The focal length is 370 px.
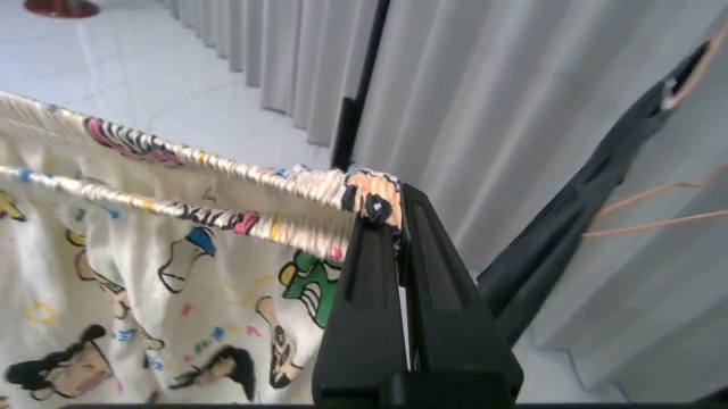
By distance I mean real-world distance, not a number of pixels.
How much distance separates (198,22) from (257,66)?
0.774m

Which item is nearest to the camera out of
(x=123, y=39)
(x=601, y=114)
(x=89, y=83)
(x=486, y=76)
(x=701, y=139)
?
(x=701, y=139)

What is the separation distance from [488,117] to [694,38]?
1.704ft

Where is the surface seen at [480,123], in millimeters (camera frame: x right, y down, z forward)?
(390, -272, 1216)

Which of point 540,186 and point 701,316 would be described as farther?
point 540,186

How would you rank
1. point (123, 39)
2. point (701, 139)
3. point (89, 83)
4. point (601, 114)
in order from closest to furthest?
point (701, 139), point (601, 114), point (89, 83), point (123, 39)

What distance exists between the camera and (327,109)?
174.7cm

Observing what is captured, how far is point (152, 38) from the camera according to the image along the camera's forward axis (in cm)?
238.3

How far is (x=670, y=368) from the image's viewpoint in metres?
1.066

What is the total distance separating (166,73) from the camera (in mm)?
2091

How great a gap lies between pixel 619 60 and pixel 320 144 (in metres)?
1.298

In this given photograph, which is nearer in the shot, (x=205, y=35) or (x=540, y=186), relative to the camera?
(x=540, y=186)

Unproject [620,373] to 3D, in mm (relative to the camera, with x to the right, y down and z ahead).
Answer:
(775, 505, 1094)

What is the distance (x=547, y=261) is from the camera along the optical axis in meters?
0.484

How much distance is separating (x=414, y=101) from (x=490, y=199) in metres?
0.444

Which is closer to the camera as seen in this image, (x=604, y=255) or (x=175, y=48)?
(x=604, y=255)

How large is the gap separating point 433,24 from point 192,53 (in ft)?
5.830

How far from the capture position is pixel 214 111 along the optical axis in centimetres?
191.8

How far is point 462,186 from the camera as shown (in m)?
1.368

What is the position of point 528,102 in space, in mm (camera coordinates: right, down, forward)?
(495, -307, 1095)

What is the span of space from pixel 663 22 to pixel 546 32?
257mm

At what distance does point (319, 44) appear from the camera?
1672 mm

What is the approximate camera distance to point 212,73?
220.0 cm
